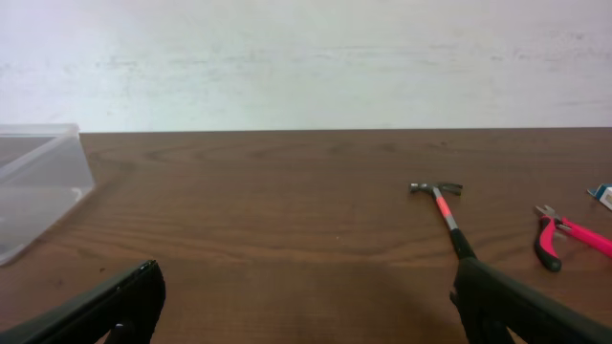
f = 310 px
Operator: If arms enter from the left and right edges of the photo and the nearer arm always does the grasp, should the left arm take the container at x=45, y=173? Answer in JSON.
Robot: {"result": "yes"}
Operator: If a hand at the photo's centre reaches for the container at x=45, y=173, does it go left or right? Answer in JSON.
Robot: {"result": "left"}
